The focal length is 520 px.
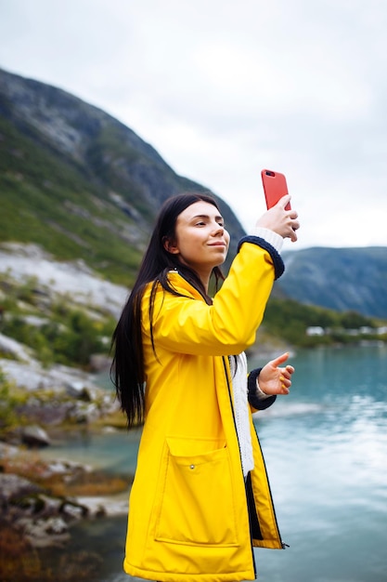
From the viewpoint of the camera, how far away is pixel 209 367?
7.38 feet

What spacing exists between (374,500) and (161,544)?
898 cm

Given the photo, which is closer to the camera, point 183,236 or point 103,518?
point 183,236

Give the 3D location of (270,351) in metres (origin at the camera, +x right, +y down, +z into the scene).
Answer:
(10.19, 8.04, 69.38)

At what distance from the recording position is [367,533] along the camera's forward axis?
8.29 m

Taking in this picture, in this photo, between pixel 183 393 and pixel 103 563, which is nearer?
pixel 183 393

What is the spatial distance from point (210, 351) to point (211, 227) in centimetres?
66

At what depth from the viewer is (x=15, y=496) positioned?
29.5 ft

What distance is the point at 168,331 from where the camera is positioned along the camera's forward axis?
2.10 meters

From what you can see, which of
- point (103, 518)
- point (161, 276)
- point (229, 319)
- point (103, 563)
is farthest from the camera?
point (103, 518)

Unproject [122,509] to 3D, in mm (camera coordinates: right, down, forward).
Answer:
(-1311, 3993, 9625)

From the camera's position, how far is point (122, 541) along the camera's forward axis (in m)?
8.04

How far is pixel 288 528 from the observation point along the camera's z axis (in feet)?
28.3

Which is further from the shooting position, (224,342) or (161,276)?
(161,276)

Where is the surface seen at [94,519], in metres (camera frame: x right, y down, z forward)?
(-1.70, 3.90, 8.98)

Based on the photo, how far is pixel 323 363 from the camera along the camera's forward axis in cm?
4816

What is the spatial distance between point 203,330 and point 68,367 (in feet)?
126

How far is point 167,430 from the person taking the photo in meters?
2.18

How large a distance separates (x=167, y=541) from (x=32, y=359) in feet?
98.2

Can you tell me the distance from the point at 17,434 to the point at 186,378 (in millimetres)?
15961

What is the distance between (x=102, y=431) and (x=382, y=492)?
37.7 ft

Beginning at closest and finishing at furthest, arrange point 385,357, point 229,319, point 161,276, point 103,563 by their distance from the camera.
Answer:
point 229,319, point 161,276, point 103,563, point 385,357

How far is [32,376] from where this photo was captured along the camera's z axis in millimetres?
22656
